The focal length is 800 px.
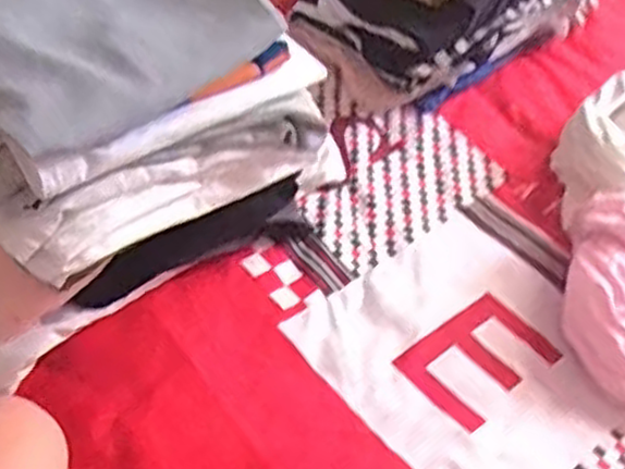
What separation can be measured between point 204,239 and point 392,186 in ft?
0.97

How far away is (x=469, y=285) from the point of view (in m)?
0.93

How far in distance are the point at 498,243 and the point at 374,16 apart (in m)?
0.35

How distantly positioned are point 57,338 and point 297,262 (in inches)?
11.09

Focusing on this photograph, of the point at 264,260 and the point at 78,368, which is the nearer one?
the point at 78,368

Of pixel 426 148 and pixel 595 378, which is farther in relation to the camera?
pixel 426 148

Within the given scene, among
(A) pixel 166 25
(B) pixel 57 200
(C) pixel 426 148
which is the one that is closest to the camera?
(B) pixel 57 200

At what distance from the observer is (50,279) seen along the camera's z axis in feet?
2.17

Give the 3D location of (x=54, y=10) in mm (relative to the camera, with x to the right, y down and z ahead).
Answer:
(-223, -192, 698)

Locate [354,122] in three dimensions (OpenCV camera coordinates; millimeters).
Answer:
(52, -143, 1080)

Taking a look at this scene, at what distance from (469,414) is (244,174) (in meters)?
0.33

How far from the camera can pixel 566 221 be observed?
3.361 ft

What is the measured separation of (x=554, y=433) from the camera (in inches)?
31.87

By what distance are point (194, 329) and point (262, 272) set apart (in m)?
0.11

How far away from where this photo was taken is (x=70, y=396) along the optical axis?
76.8 centimetres

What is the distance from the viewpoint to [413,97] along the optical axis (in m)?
1.10

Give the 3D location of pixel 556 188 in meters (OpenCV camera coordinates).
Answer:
(0.303, -0.053, 1.057)

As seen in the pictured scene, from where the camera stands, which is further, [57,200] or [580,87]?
[580,87]

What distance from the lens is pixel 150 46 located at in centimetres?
69.7

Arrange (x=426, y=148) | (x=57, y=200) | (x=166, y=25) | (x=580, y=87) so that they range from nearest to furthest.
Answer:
(x=57, y=200)
(x=166, y=25)
(x=426, y=148)
(x=580, y=87)

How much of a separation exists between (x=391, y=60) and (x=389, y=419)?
0.51 meters

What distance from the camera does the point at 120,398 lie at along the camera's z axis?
30.24 inches

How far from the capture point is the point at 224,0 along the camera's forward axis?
73.7 cm
